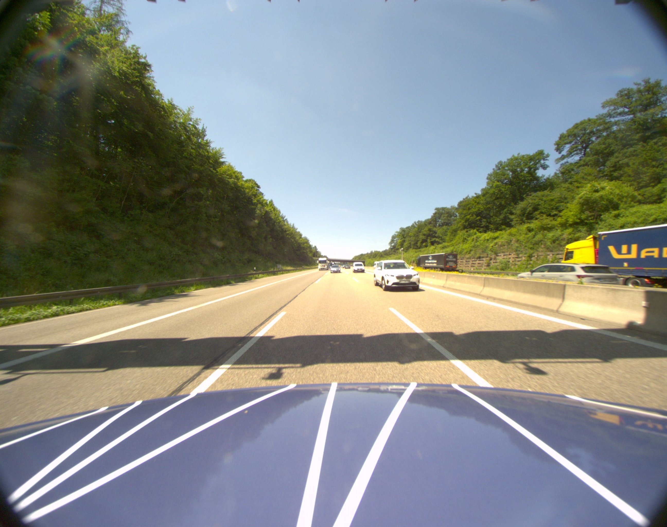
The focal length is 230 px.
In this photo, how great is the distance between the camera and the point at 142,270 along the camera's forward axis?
16248 mm

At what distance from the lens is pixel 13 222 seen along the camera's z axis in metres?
12.8

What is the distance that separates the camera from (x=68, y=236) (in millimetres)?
13739

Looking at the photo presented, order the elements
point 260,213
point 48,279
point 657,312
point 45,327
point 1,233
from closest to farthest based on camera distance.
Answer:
point 657,312
point 45,327
point 48,279
point 1,233
point 260,213

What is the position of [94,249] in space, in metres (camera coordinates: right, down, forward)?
(-15.86, -1.07, 15.47)

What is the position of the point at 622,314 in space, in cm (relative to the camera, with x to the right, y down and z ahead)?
(628, 105, 512)

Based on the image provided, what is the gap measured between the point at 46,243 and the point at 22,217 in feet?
11.6

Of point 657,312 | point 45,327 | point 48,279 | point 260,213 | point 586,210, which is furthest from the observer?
point 260,213

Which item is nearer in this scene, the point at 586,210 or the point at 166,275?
the point at 166,275

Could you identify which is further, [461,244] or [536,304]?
[461,244]

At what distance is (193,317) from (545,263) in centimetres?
4254

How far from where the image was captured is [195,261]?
950 inches

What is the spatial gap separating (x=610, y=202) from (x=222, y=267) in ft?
147

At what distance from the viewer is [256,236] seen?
53.0 m

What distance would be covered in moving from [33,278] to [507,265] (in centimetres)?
5220

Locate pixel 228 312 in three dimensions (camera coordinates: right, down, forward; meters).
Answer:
(-3.90, 1.68, 8.61)

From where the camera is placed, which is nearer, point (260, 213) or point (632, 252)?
point (632, 252)

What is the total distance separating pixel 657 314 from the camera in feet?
14.9

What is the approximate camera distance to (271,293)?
1344 centimetres

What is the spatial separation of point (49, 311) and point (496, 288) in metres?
16.8

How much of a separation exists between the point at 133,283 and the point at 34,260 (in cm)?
397

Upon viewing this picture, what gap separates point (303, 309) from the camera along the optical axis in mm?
8717

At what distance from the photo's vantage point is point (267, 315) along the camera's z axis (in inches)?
310
